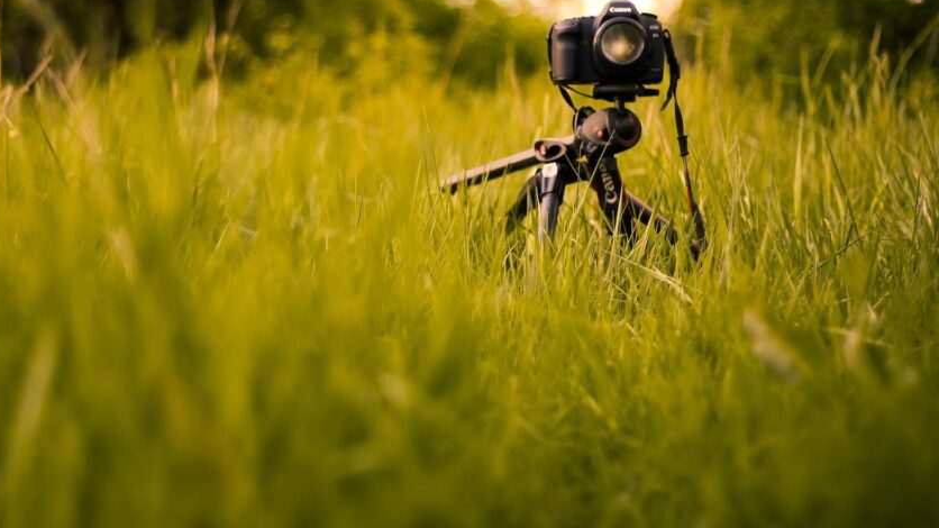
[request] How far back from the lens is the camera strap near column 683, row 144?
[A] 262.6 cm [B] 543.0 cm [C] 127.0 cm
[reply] C
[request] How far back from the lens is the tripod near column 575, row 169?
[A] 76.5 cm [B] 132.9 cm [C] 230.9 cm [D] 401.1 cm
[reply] B
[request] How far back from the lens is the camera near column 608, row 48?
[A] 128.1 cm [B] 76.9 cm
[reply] A
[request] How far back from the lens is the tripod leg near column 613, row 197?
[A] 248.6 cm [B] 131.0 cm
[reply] B
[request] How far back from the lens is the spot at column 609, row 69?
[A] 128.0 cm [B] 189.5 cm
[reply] A
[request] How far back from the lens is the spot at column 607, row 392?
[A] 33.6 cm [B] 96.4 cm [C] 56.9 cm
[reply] B
